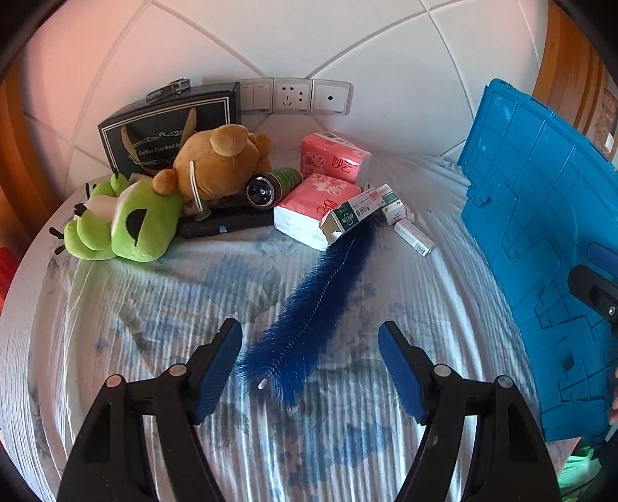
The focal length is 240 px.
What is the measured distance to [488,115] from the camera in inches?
9.57

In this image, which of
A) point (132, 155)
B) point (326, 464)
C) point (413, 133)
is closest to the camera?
point (326, 464)

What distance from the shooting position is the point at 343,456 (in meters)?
0.173

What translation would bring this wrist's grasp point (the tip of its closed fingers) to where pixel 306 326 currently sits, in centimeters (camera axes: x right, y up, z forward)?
(-0.1, -3.4, 11.1)

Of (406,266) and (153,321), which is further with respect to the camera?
(406,266)

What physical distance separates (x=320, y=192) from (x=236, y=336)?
0.262m

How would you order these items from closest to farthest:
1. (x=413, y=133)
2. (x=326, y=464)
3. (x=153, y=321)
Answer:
(x=326, y=464) → (x=153, y=321) → (x=413, y=133)

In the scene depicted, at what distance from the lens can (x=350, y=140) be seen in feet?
1.700

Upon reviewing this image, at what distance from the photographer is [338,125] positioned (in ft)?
1.584

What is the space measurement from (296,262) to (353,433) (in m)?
0.219

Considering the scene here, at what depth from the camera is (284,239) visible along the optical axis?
1.102 feet

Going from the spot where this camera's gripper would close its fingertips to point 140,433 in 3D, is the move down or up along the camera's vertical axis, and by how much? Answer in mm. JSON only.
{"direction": "down", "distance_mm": 28}

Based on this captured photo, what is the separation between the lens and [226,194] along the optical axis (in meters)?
0.276

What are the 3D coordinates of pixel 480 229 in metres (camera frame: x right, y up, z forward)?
(0.320, 0.059, 0.353)

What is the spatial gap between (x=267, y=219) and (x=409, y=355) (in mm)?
284

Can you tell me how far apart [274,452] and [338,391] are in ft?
0.302

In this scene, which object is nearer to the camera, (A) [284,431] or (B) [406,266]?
(A) [284,431]

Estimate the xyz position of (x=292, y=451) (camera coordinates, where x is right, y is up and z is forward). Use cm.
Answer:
(-1.5, -18.2, 17.4)

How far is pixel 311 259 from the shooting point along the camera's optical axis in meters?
0.317

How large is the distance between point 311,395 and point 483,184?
39.3cm

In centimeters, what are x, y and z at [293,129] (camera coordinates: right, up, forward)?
(-3.1, 29.6, 47.6)

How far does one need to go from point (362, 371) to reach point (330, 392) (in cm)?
4.2

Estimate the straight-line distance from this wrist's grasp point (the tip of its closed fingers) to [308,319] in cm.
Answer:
11.9

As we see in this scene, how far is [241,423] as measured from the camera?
186 mm

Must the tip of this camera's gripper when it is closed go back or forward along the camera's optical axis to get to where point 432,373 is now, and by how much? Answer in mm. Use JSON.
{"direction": "back", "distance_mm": 61}

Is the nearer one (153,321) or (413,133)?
(153,321)

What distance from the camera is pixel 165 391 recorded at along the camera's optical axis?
61 mm
